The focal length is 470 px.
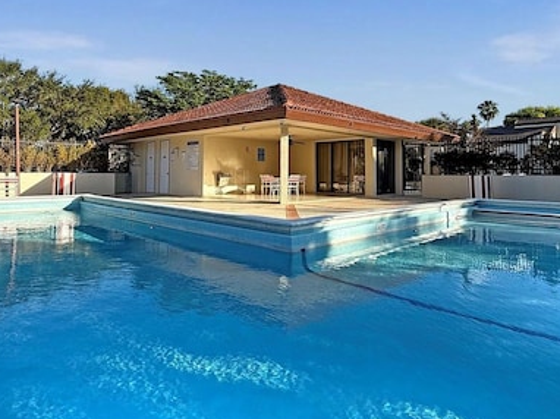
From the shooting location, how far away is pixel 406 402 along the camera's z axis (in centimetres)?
362

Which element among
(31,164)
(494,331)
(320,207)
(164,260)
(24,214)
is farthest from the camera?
(31,164)

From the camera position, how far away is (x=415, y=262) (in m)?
8.49

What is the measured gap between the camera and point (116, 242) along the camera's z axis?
1060cm

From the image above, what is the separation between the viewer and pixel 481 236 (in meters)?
11.7

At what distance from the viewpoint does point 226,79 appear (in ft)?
116

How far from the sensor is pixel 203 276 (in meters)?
7.56

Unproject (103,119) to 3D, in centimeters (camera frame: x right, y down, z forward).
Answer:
(-1173, -600, 3059)

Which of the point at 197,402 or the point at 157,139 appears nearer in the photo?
the point at 197,402

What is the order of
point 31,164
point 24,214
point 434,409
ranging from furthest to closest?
point 31,164, point 24,214, point 434,409

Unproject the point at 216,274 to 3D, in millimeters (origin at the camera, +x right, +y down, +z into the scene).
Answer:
(-1024, 1015, 7675)

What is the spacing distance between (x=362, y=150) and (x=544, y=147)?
602 centimetres

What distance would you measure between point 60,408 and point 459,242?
361 inches

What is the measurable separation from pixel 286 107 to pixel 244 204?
11.3ft

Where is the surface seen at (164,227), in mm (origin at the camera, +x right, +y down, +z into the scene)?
(-3043, 455, 12519)

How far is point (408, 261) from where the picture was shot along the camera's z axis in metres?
8.62

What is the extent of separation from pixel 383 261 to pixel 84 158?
15.5m

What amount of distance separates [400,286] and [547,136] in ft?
41.7

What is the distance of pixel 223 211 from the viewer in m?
11.2

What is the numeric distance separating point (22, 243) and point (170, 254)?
3.34 m

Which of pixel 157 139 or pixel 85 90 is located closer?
pixel 157 139

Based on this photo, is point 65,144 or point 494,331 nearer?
point 494,331

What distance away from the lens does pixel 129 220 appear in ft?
46.2
